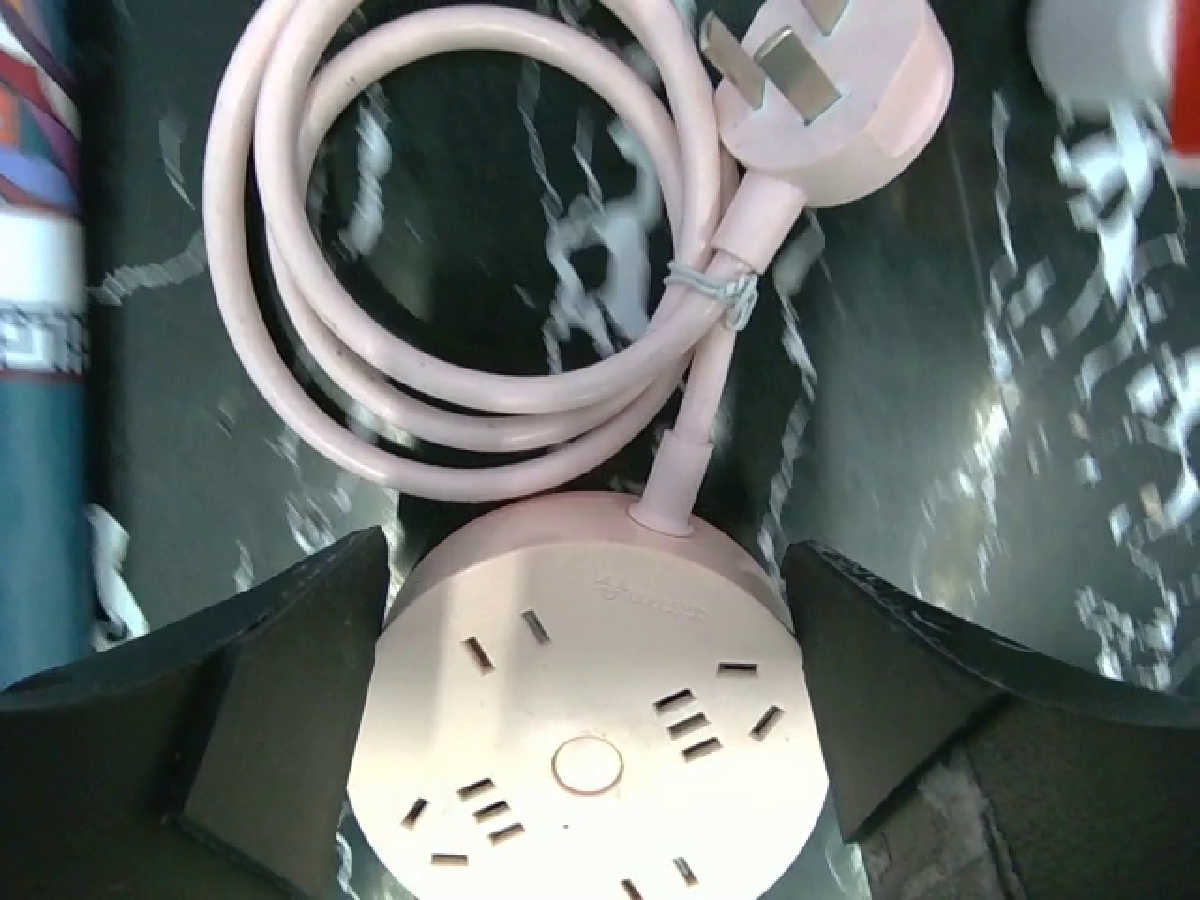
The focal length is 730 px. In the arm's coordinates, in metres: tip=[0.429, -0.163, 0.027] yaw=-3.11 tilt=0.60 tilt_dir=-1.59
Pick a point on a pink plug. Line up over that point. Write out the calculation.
Pink plug: pixel (825, 85)
Where the gripper would land: (593, 551)
Offset right in the picture ≈ 0.037 m
Offset up in the picture ≈ 0.085 m
Picture right, in the arm's axes = (cos(yaw), sin(yaw)) = (cos(-3.11), sin(-3.11)) = (-1.000, -0.032)
Picture up, in the arm's axes = (-sin(yaw), cos(yaw)) = (0.032, -1.000)
Move = offset right * picture right + offset up * picture up = 0.037 * (-1.000, -0.032) + 0.085 * (0.032, -1.000) = (-0.034, -0.086) m
New position = tip + move = (0.429, -0.163) + (-0.034, -0.086) = (0.395, -0.249) m
Length of the move = sqrt((-0.034)^2 + (-0.086)^2) = 0.092 m
Lined up before moving (within 0.02 m)? 0.092 >= 0.02, so no
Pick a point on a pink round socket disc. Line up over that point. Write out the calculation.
Pink round socket disc: pixel (593, 741)
Where the gripper would land: (593, 551)
Offset right in the picture ≈ 0.000 m
Offset up in the picture ≈ -0.031 m
Picture right, in the arm's axes = (cos(yaw), sin(yaw)) = (cos(-3.11), sin(-3.11)) = (-1.000, -0.032)
Picture up, in the arm's axes = (-sin(yaw), cos(yaw)) = (0.032, -1.000)
Move = offset right * picture right + offset up * picture up = 0.000 * (-1.000, -0.032) + (-0.031) * (0.032, -1.000) = (-0.001, 0.031) m
New position = tip + move = (0.429, -0.163) + (-0.001, 0.031) = (0.428, -0.132) m
Length of the move = sqrt((-0.001)^2 + 0.031^2) = 0.031 m
Lined up before moving (within 0.02 m)? 0.031 >= 0.02, so no
